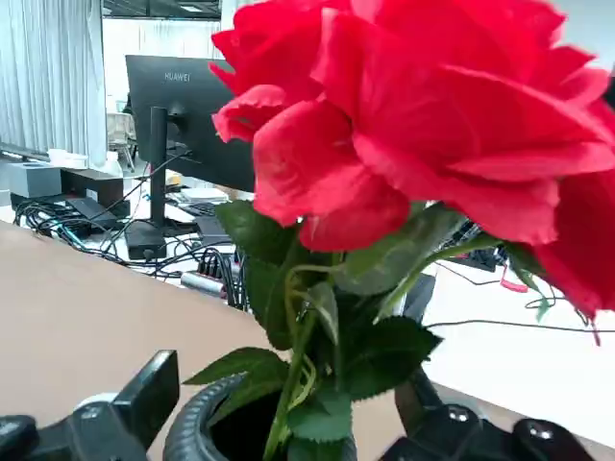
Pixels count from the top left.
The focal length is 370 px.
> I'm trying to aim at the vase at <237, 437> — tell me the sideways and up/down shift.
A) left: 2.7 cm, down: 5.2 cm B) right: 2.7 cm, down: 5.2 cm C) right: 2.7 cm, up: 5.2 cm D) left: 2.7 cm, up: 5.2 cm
A) left: 2.7 cm, down: 5.2 cm
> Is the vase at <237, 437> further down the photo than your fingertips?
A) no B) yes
B) yes
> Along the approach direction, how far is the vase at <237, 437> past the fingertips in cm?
2.0 cm
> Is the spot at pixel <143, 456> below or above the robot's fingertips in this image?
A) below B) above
A) below
